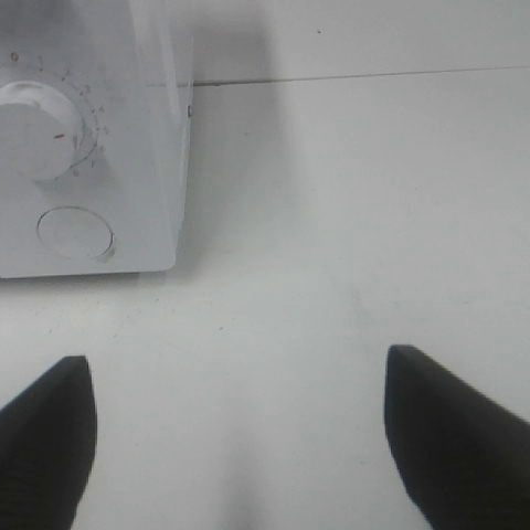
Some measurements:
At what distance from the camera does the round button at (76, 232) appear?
About 26.8 centimetres.

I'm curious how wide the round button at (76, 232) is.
Approximately 3.7 centimetres.

